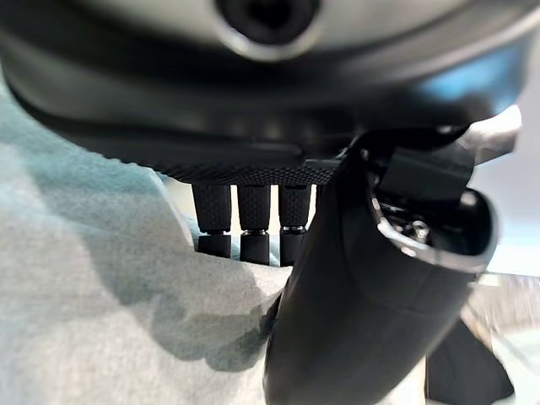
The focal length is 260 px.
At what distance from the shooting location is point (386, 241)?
6.3cm

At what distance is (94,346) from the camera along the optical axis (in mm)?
93

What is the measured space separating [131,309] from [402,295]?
0.332ft

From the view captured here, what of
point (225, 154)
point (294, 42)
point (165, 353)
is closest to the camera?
point (294, 42)

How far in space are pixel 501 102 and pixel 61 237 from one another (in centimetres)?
15.5

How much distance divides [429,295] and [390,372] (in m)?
0.03

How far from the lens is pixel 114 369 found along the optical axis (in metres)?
0.09

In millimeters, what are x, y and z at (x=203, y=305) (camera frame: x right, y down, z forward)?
(-33, 40, 109)

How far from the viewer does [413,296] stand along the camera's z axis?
6.6 centimetres

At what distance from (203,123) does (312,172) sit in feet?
0.16

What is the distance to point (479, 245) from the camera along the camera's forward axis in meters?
0.07

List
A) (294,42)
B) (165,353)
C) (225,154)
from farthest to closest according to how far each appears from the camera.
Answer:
1. (165,353)
2. (225,154)
3. (294,42)

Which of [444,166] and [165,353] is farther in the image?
[165,353]

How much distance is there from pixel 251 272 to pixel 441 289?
0.08 m

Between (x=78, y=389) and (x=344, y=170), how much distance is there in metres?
0.11

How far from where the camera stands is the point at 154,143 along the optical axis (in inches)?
2.69

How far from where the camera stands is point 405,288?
6.5 cm

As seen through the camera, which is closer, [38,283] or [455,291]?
[455,291]

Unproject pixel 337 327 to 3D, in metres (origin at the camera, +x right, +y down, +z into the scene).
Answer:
(0.017, 0.036, 0.079)

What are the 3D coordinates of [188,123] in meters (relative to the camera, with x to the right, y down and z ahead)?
(-0.023, -0.022, 0.062)

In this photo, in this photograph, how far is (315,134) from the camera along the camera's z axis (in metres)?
0.07

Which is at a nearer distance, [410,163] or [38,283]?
[410,163]

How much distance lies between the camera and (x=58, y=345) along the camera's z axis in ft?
0.29
